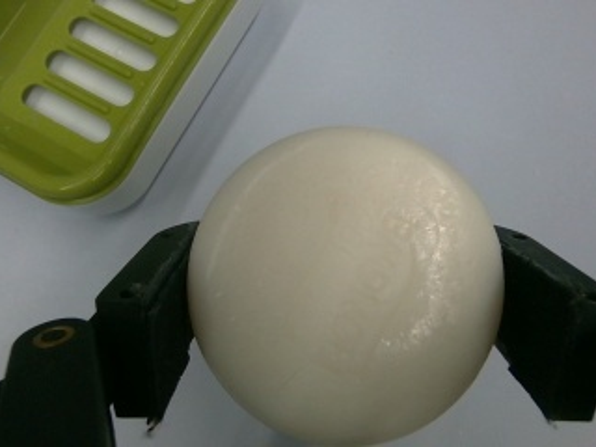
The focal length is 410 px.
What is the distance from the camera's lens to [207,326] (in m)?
0.08

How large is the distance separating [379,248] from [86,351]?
0.167ft

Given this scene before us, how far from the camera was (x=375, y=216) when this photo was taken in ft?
0.25

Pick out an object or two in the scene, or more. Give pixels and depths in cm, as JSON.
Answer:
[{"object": "dish", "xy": [66, 88], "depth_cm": 16.7}, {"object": "round cream-white soap bar", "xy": [347, 284], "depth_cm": 7.4}]

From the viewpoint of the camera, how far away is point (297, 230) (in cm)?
7.6

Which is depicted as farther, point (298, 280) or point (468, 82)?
point (468, 82)

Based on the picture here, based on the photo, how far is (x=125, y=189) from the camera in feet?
0.47

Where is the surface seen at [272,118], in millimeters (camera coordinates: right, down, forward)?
(-11, -45, 174)

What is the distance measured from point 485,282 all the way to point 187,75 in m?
0.12

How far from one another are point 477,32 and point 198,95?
4.95 inches

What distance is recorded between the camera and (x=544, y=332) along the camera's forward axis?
0.238 feet

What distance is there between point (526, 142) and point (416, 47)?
2.47 inches

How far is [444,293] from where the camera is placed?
73 millimetres

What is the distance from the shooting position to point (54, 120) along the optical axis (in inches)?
6.58

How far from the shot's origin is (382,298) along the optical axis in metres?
0.07

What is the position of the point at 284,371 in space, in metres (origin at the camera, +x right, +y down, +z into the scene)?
(-0.002, 0.027, 0.072)

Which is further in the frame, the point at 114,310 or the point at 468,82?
the point at 468,82
